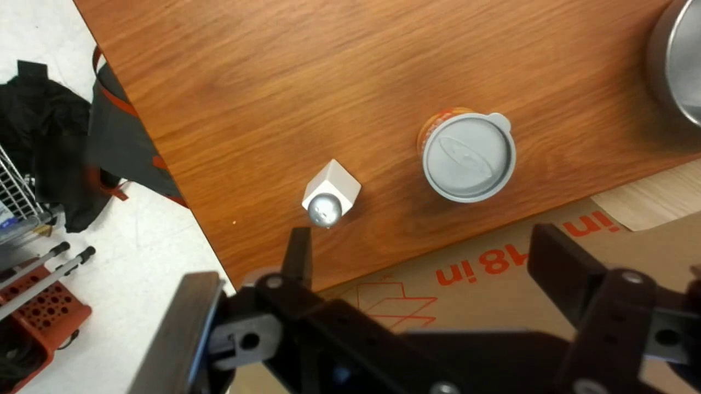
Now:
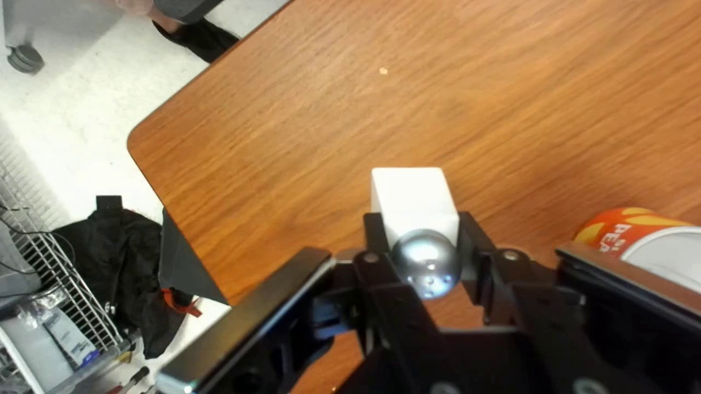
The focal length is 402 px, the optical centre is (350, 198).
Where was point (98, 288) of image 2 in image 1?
[17, 157]
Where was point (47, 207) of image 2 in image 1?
out of view
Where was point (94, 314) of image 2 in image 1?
[13, 183]
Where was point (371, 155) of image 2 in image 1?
[284, 35]
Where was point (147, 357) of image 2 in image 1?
[68, 231]
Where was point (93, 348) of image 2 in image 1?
[11, 215]
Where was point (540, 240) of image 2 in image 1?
[401, 124]
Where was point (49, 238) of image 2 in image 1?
out of view
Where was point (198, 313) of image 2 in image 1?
[124, 197]
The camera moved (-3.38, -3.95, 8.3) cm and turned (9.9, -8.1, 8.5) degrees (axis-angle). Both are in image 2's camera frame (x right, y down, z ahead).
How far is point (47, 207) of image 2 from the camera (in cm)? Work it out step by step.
Match in image 1: out of view, so can't triangulate
Depth ~ 119.4 cm
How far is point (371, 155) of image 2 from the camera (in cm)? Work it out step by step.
Match in image 1: (284, 35)
Lens distortion: small
With the camera's turn undone = (284, 35) rotated by (-9.9, 8.1, -8.5) degrees = (326, 120)
Shift in x = 326 - 371 = -45 px
Pixels from centre = 326 - 350 = -24 px
Depth = (focal length * move right - pixels from centre * move ahead) / shift = (402 * (-3.38) - (-24) * 8.3) / (-45) = (-1358.76 - (-199.2)) / (-45) = -1159.56 / (-45) = 25.8 cm
